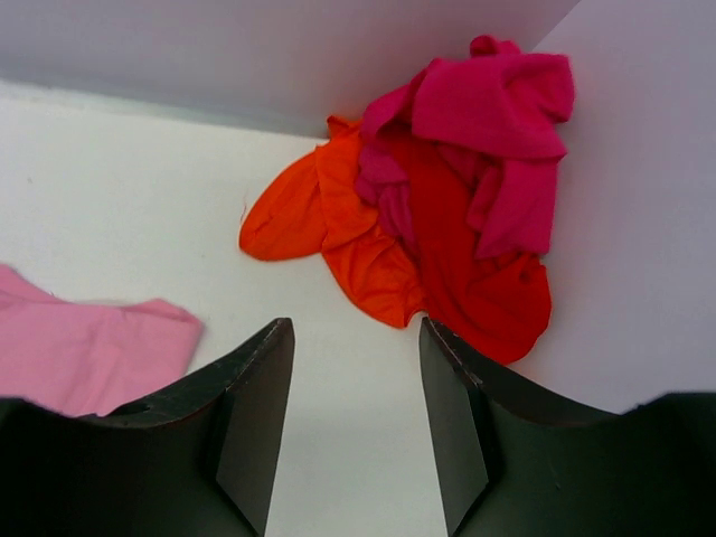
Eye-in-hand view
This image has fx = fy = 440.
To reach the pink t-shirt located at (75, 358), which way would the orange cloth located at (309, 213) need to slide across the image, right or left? Left
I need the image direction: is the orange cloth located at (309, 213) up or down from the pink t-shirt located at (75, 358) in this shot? Up
